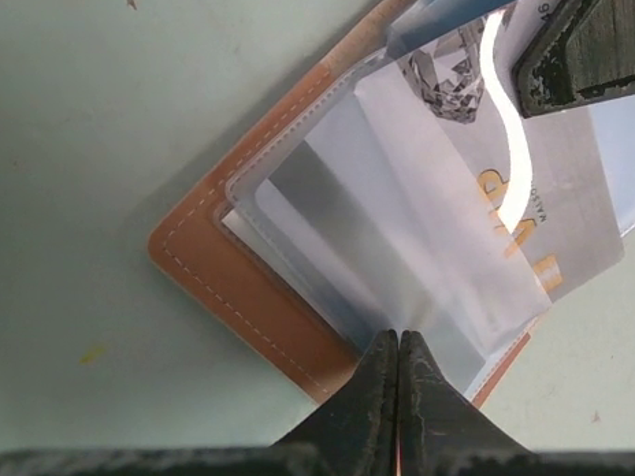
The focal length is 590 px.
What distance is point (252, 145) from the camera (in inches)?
5.34

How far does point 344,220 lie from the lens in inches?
5.52

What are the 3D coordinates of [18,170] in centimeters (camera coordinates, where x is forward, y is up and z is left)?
(11.9, 1.2, 5.5)

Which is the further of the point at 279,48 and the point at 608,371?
the point at 608,371

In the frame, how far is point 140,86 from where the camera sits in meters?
0.127

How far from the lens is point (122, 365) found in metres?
0.129

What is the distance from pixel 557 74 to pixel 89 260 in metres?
0.112

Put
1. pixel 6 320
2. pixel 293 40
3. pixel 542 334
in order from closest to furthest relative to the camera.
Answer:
pixel 6 320
pixel 293 40
pixel 542 334

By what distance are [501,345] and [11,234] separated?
123mm

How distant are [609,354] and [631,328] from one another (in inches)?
0.59

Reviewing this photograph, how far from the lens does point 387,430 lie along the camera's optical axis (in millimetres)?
88

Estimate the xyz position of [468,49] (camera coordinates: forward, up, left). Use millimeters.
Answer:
(143, 46, -37)

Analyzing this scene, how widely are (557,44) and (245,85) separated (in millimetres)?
72

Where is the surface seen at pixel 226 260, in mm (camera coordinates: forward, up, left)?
(133, -5, 19)

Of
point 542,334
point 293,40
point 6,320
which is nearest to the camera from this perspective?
point 6,320

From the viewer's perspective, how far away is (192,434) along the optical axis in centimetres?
13.6

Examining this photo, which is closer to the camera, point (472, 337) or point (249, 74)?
point (249, 74)

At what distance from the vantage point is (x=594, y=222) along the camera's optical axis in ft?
0.536

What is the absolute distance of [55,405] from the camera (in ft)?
0.407

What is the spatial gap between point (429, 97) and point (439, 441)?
0.092 metres

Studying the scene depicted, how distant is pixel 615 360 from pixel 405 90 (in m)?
0.133

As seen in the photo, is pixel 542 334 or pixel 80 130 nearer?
pixel 80 130

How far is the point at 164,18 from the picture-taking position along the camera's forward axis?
129 mm
